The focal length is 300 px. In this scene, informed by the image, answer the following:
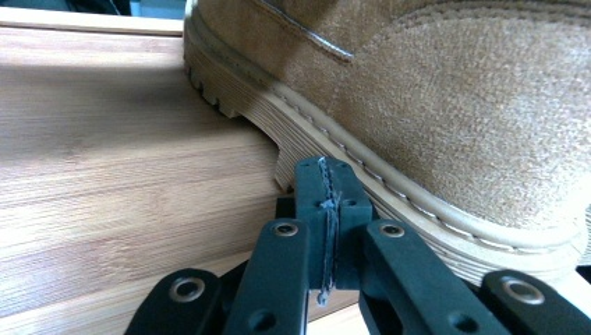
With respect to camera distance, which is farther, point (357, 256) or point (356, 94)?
point (356, 94)

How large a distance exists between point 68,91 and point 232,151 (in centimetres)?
9.4

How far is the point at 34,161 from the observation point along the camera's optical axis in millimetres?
126

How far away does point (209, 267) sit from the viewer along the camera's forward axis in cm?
11.3

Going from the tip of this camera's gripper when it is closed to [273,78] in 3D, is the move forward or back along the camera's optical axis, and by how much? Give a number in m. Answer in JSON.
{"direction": "forward", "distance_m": 0.039}

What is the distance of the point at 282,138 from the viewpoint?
5.74 inches

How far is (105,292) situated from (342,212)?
0.267ft

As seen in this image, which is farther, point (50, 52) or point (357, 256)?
point (50, 52)

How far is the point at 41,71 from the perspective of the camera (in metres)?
0.166

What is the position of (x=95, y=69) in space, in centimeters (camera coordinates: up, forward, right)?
(5.9, 18.0, -11.9)

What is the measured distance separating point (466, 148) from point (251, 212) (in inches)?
3.52

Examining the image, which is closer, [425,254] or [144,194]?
[425,254]

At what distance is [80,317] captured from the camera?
9.1cm

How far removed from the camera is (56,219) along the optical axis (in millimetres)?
111

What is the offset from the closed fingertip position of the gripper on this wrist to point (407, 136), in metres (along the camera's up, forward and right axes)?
(0.018, 0.001, 0.032)

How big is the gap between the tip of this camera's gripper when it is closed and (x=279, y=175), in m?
0.044

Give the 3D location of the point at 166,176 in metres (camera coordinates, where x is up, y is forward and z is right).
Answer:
(-0.004, 0.138, -0.059)

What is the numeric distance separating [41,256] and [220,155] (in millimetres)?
82

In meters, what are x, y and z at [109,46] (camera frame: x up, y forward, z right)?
(0.080, 0.200, -0.124)

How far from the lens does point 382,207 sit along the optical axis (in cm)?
10.3

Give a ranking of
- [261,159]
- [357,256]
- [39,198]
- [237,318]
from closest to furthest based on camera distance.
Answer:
[237,318] → [357,256] → [39,198] → [261,159]

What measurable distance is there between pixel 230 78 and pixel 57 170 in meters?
0.090

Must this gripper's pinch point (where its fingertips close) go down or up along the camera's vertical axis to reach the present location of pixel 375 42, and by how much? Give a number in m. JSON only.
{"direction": "up", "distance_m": 0.053}

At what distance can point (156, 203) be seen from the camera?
0.417 feet

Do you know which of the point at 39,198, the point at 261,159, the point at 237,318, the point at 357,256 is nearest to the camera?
the point at 237,318

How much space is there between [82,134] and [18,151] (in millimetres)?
24

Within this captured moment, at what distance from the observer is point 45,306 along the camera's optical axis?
9.1cm
